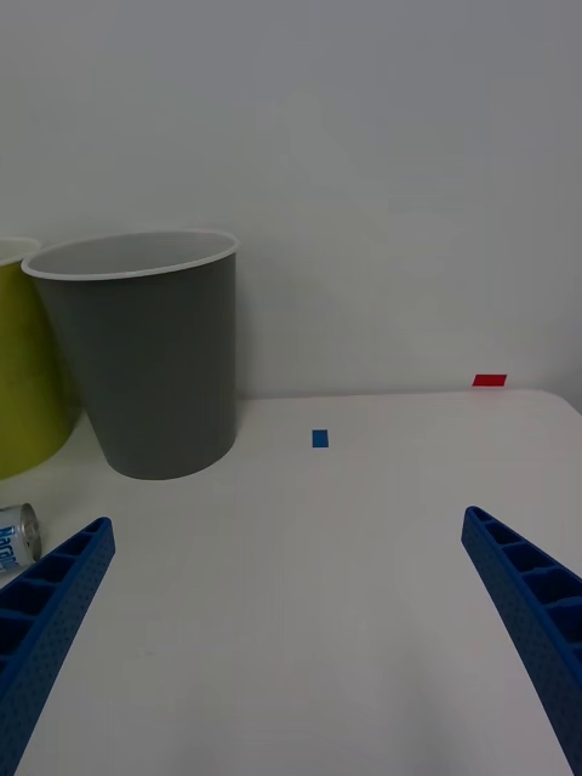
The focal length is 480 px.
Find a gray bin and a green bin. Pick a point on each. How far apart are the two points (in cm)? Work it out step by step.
Gray bin: at (153, 351), depth ≈ 43.3 cm
Green bin: at (24, 364), depth ≈ 52.4 cm
Difference in the image plane ≈ 16.9 cm
Depth difference = 52.4 − 43.3 = 9.1 cm
Distance = √(difference in the image plane² + depth difference²) = √(16.9² + 9.1²) = 19.2 cm
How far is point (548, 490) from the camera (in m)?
0.442
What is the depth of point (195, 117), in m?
0.495
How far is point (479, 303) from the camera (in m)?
0.566
